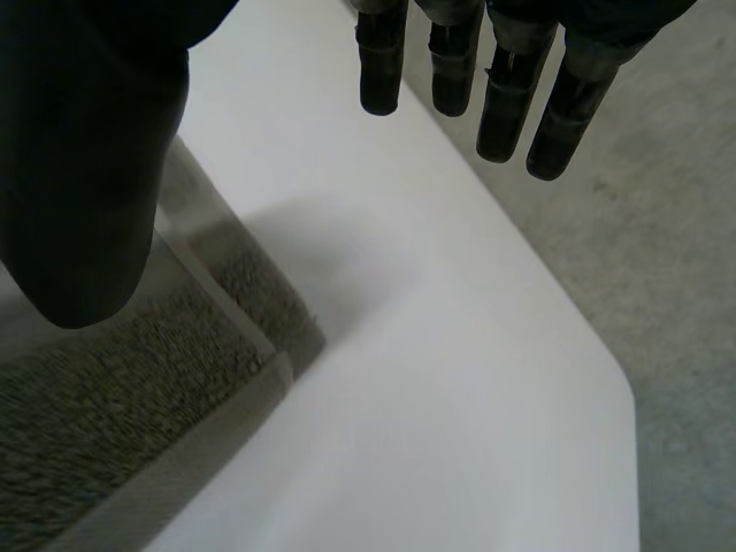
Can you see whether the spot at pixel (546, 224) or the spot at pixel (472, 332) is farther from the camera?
The spot at pixel (546, 224)

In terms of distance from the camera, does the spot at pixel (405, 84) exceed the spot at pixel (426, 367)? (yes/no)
Yes

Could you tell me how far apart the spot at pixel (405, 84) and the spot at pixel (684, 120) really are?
31.2 cm

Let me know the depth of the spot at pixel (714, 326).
51.7 cm

